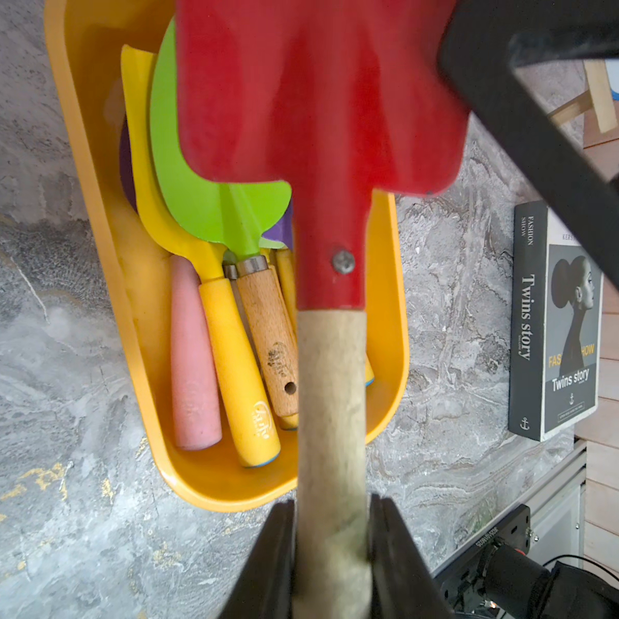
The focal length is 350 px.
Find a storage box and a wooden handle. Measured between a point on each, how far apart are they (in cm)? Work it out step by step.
Storage box: at (555, 272), depth ≈ 41.1 cm
Wooden handle: at (331, 585), depth ≈ 6.7 cm
Gap across the image ≈ 28.3 cm
Depth gap = 41.1 - 6.7 = 34.4 cm
Distance = √(gap across the image² + depth gap²) = √(28.3² + 34.4²) = 44.5 cm
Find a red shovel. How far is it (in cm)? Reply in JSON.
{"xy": [318, 101], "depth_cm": 6.3}
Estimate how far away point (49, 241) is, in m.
0.175
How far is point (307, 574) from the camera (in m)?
0.066
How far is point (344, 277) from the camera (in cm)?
6.7
